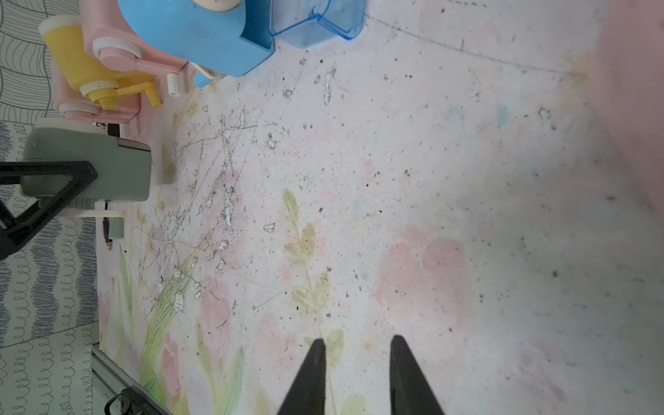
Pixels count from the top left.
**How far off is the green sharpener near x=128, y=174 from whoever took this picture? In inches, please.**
about 11.6 inches

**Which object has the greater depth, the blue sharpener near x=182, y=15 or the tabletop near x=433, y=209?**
the blue sharpener

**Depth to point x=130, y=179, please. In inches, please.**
about 11.6 inches

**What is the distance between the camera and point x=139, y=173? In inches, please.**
about 11.9 inches

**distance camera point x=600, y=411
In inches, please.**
about 4.0 inches

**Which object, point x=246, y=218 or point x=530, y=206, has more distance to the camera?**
point x=246, y=218

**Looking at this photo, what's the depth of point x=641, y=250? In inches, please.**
about 3.6 inches

